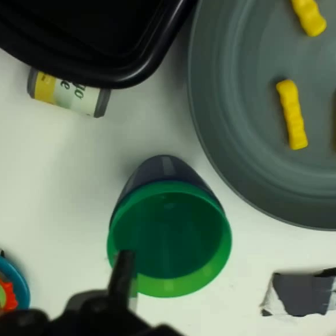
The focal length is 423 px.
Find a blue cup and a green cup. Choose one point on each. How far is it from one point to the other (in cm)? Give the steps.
Blue cup: pixel (167, 167), depth ≈ 29.9 cm
Green cup: pixel (169, 236), depth ≈ 32.9 cm
Offset in the image plane ≈ 5.1 cm
Depth offset = 32.9 − 29.9 = 3.0 cm
Distance = √(offset in the image plane² + depth offset²) = √(5.1² + 3.0²) = 5.9 cm
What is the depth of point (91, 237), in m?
0.376
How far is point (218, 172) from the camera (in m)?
0.312
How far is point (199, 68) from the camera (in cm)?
28.4
